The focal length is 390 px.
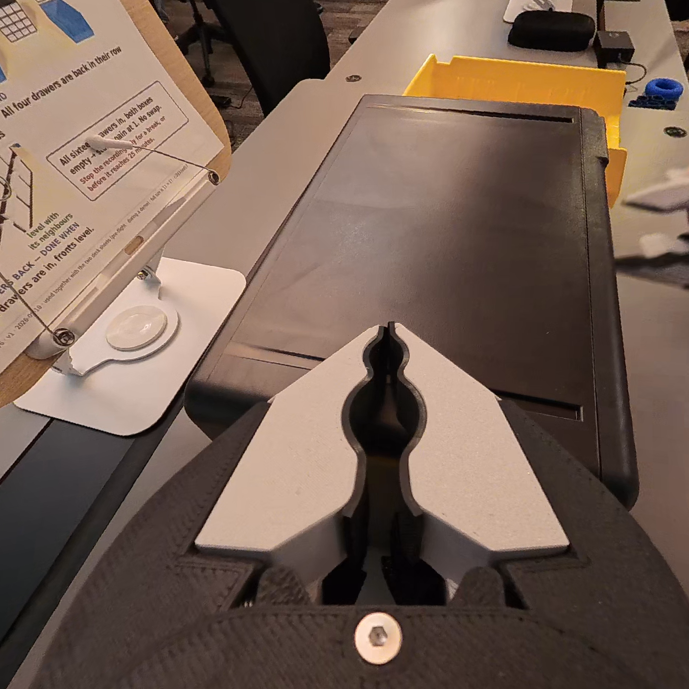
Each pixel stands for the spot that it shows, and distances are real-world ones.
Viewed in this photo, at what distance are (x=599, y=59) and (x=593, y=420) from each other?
3.606 feet

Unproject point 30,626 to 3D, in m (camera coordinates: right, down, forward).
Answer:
(-0.225, 0.207, 0.306)

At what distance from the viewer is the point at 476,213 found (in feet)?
0.637

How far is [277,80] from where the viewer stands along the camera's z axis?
3.169ft

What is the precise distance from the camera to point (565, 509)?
64 mm

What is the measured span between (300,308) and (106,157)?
253mm

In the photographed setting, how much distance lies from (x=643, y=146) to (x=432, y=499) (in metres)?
0.776

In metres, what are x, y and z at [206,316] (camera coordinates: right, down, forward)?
(-0.152, -0.029, 0.472)

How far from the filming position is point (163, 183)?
0.358 metres

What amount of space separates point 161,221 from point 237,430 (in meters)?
0.313

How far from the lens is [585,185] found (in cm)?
19.9

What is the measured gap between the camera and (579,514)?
6.3cm

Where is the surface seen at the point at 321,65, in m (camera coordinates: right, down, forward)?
(-0.052, -0.783, 1.176)

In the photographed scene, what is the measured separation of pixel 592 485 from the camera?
68mm

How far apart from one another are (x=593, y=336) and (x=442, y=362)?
0.254 ft

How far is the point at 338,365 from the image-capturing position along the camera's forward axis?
0.110m

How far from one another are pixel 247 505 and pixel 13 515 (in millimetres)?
402

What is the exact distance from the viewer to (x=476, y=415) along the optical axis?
0.288 ft
